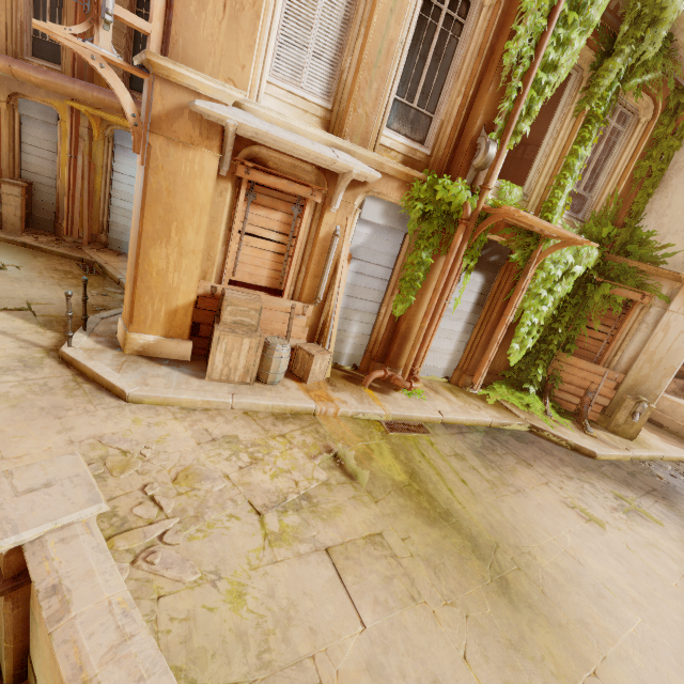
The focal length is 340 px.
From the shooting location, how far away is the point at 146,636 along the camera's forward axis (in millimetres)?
1743

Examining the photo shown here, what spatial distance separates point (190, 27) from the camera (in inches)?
190

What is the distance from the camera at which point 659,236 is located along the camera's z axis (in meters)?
8.95

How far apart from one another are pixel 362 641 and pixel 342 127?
7249 millimetres

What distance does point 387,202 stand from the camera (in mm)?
7062

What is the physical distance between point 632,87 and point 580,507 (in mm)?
9039

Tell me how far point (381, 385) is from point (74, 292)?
777 cm

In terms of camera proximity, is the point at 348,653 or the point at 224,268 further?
the point at 224,268

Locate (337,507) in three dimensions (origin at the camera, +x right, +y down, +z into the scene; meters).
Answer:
(-0.06, 2.15, 4.45)

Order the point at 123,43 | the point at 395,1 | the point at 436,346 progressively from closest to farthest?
the point at 395,1, the point at 436,346, the point at 123,43

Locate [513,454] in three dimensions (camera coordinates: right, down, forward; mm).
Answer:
(3611, 2373, 7199)

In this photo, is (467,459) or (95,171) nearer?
(467,459)

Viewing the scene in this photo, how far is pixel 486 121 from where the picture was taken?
6598 millimetres

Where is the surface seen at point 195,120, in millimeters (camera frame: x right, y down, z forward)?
(-2212, -3338, 5148)

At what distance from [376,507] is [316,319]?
158 inches

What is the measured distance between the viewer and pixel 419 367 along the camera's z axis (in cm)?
863

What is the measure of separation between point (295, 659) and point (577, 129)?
10.5 m

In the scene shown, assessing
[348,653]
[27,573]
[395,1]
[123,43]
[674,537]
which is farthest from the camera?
[123,43]

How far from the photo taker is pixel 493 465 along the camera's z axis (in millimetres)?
6559

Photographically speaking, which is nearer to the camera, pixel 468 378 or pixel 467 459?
pixel 467 459

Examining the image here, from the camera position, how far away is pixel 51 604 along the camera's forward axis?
1751 millimetres

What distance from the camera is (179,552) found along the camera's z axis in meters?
3.33

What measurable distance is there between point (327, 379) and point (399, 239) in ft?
11.4
